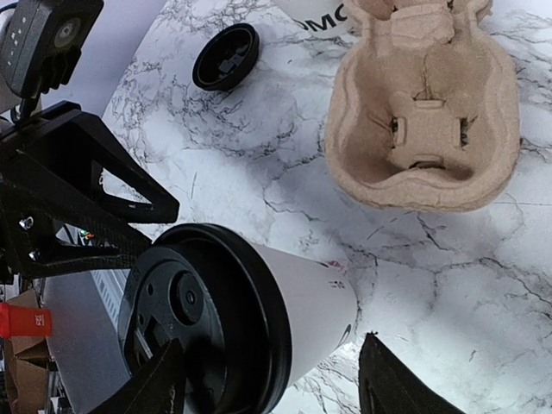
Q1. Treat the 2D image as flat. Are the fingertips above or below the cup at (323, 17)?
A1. below

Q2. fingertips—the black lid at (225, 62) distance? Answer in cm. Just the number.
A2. 31.0

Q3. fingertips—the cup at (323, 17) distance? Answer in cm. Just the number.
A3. 24.1

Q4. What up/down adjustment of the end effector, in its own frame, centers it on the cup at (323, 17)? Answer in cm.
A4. 13.4 up

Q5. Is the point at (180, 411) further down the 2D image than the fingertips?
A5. yes

